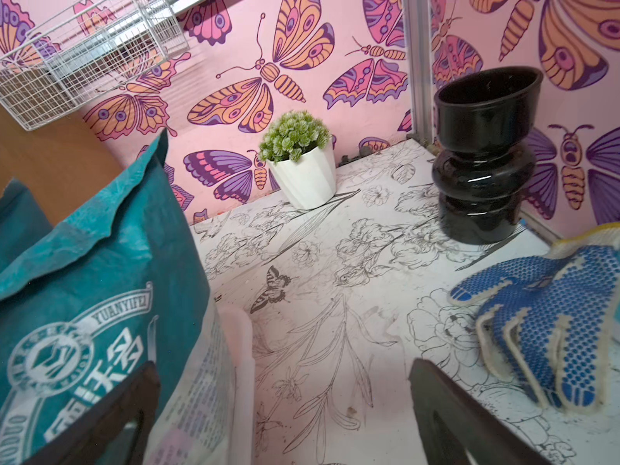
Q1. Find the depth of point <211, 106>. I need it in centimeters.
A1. Somewhere near 55.7 cm.

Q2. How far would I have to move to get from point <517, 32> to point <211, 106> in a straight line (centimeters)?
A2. Estimated: 52.3 cm.

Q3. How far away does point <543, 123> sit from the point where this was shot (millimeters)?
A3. Maybe 364 mm.

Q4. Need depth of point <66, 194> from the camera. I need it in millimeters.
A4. Estimated at 403 mm.

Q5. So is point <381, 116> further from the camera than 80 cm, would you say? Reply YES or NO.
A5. NO

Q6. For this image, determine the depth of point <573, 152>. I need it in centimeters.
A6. Roughly 34.0 cm from the viewpoint.

